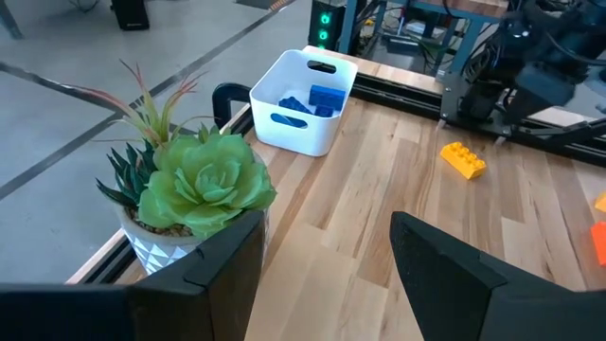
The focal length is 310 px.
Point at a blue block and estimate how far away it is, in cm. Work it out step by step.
Location: (325, 96)
Edge pixels: (310, 94), (343, 101)
Apparent size = √((343 - 310)² + (101 - 94)²) = 34 px
Real size ≈ 6.3 cm
Distance from the camera = focal length × real size / apparent size = 310 × 6.3 / 34 = 57.4 cm
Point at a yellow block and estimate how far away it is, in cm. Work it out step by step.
Location: (464, 160)
Edge pixels: (447, 145), (480, 175)
Apparent size = √((480 - 447)² + (175 - 145)²) = 45 px
Real size ≈ 7.0 cm
Distance from the camera = focal length × real size / apparent size = 310 × 7.0 / 45 = 48.2 cm
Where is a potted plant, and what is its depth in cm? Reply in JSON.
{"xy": [192, 181], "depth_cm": 22.9}
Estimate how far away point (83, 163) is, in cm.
164.5
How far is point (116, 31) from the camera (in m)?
2.826
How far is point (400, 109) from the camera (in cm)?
60.8
